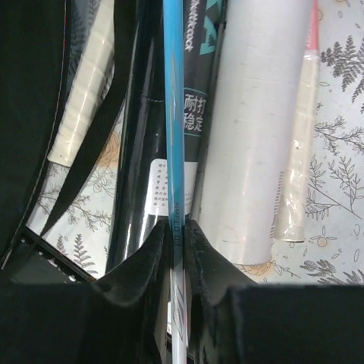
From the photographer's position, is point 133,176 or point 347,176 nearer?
point 133,176

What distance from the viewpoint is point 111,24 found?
0.918 ft

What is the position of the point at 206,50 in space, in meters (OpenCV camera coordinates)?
(0.019, -0.101, 0.252)

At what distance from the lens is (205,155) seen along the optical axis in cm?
27.8

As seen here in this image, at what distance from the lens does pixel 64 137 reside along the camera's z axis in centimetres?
29.6

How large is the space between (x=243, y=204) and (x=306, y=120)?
0.094 meters

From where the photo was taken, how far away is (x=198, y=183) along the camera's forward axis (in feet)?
0.921

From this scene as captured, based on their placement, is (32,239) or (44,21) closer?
(44,21)

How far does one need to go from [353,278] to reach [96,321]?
340 mm

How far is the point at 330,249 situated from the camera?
1.024 feet

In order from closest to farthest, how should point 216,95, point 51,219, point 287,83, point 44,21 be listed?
1. point 287,83
2. point 216,95
3. point 44,21
4. point 51,219

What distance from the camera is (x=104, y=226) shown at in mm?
326

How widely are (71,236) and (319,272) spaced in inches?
9.68

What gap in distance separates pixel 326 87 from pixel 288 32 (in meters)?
0.083

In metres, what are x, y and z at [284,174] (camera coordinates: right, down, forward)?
(0.087, -0.007, 0.280)

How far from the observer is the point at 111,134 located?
0.314 m

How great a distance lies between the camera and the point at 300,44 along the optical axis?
0.244m
